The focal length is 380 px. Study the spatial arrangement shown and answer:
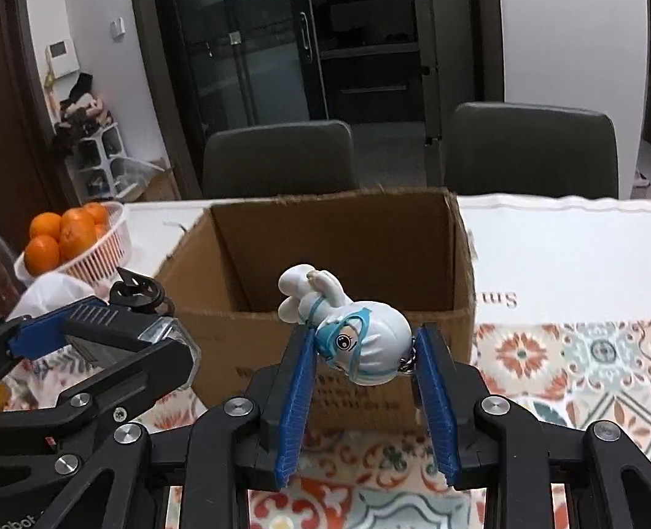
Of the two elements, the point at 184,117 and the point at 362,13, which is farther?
the point at 362,13

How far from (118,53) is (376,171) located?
1772mm

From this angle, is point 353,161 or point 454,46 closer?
point 353,161

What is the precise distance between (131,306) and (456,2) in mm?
1568

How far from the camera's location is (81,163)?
168.7cm

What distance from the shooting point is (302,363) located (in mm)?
101

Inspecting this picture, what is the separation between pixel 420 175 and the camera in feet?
7.603

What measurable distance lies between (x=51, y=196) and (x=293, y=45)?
1491 mm

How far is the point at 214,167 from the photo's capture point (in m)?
0.807

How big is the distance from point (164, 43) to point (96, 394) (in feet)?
6.247

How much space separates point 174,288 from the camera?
29.7cm

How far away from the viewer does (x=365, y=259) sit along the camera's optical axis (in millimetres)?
359

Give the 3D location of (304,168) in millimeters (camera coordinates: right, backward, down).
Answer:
(-44, -733, -190)

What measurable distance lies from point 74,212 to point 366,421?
583 mm

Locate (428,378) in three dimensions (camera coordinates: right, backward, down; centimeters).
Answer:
(2.6, -9.2, 3.0)

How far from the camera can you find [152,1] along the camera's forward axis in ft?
4.382

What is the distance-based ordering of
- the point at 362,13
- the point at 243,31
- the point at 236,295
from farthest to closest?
the point at 362,13, the point at 243,31, the point at 236,295

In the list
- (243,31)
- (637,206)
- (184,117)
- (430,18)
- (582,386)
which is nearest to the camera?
(582,386)

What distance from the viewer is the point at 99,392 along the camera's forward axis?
0.326ft

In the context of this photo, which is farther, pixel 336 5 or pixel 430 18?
pixel 336 5

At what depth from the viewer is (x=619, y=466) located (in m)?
0.049

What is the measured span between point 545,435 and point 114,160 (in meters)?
2.076

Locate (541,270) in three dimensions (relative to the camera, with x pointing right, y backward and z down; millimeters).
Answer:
(266, -414, 11)
